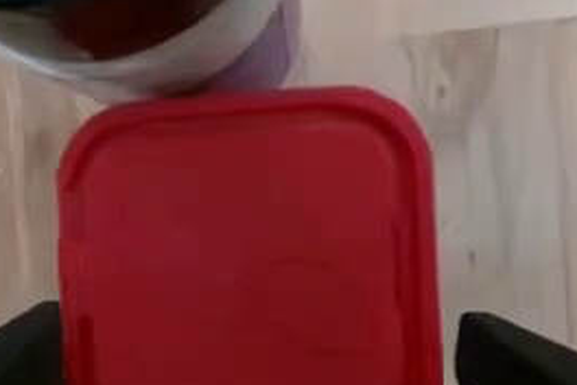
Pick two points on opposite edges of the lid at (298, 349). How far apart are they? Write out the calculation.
Physical size ~ 4.7 cm
Edge pixels: (65, 362), (439, 342)
Size in the image = sqrt((439 - 65)**2 + (362 - 342)**2) = 375 px
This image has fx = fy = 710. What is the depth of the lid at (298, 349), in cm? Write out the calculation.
Depth = focal length * physical size / size in the image = 710 * 4.7 / 375 = 8.9 cm
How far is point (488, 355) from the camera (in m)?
0.096
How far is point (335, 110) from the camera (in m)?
0.087
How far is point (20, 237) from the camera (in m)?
0.178
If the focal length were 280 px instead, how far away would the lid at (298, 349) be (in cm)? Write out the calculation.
Depth = focal length * physical size / size in the image = 280 * 4.7 / 375 = 3.5 cm
